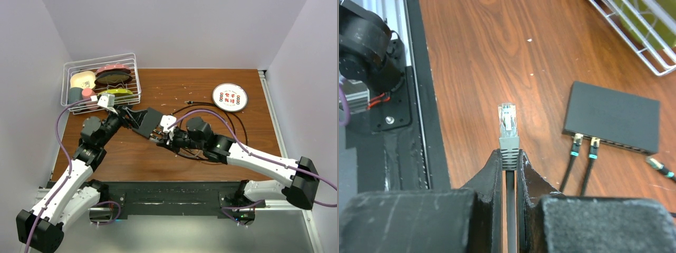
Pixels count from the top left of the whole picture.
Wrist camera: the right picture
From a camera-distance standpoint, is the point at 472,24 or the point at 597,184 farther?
the point at 472,24

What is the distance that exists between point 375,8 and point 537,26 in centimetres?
37.3

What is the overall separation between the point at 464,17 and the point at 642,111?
0.417 metres

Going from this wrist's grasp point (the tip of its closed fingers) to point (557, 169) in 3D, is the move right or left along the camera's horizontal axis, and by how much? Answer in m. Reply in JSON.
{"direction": "right", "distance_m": 0.079}

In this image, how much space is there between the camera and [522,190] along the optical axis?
0.267 ft

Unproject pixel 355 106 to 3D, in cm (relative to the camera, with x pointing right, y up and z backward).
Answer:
(-29.1, 4.4, -38.1)

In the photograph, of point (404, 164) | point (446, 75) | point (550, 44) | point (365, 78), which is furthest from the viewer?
point (550, 44)

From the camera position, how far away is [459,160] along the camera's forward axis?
35.6 cm

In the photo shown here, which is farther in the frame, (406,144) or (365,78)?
(406,144)

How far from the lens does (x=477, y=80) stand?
1.346 feet

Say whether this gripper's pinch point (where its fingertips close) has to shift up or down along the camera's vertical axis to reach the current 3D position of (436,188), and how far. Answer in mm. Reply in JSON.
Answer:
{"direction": "down", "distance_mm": 79}

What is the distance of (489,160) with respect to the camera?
0.389 feet

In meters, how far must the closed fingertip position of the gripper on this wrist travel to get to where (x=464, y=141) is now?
0.233

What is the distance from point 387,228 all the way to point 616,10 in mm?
509

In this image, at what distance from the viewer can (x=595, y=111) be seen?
1.187 ft

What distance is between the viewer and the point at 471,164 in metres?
0.354

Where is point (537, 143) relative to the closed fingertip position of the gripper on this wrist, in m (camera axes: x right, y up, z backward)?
(0.047, -0.006, -0.218)

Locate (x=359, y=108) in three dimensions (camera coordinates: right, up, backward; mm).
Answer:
(-283, 39, -380)

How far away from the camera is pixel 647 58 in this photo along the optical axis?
424mm

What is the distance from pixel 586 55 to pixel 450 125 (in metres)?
0.310

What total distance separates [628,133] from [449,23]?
17.06 inches

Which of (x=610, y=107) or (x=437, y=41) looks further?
(x=437, y=41)

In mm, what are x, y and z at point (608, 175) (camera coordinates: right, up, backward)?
(163, -78, -348)

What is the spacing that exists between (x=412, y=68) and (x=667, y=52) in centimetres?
47.1

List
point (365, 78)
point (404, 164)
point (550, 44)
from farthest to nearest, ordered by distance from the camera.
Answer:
point (550, 44) → point (404, 164) → point (365, 78)

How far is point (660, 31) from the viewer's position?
13.54 inches

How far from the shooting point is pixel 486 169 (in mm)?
106
